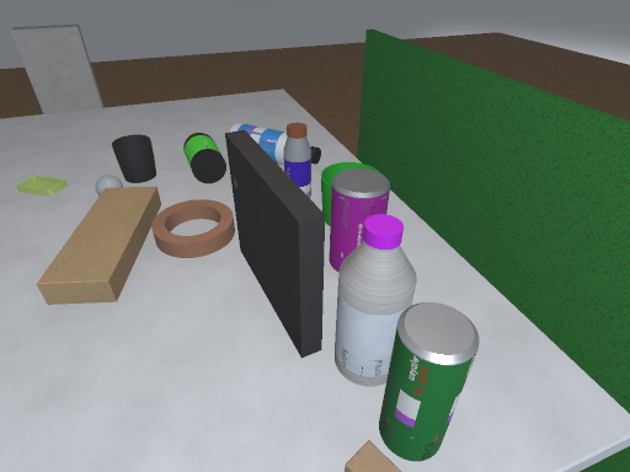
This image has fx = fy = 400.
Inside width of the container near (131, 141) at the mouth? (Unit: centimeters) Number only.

5

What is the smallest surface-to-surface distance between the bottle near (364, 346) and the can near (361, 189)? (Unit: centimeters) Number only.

8

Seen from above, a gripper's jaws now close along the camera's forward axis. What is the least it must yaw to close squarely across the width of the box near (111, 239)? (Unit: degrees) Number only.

86

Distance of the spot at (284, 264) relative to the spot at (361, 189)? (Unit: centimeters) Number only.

13

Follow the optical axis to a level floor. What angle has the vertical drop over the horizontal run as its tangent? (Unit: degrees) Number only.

36

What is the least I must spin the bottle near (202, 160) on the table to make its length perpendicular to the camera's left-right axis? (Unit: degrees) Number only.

24

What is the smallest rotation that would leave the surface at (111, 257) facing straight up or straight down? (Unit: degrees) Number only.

1

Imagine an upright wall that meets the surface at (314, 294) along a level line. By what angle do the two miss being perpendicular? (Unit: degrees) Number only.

90

